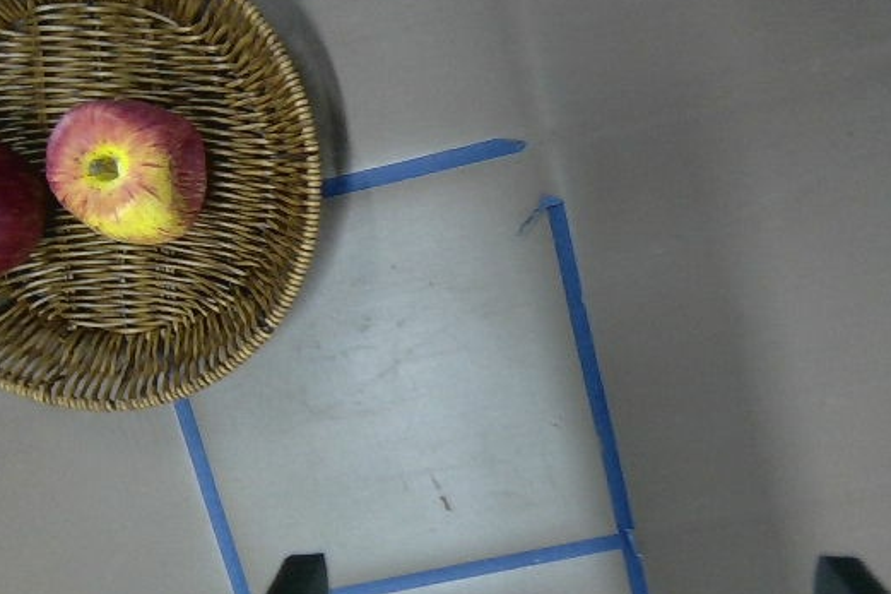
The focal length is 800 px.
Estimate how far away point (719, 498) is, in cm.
46.9
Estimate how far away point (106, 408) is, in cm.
42.9
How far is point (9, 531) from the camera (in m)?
0.49
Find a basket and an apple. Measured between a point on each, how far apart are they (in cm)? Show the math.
Basket: pixel (70, 4), depth: about 41.3 cm
Apple: pixel (125, 158), depth: about 37.3 cm
Gap across the image: about 10.0 cm
Depth gap = 41.3 - 37.3 = 4.0 cm
Straight-line distance = sqrt(gap across the image^2 + depth gap^2) = sqrt(10.0^2 + 4.0^2) = 10.8 cm
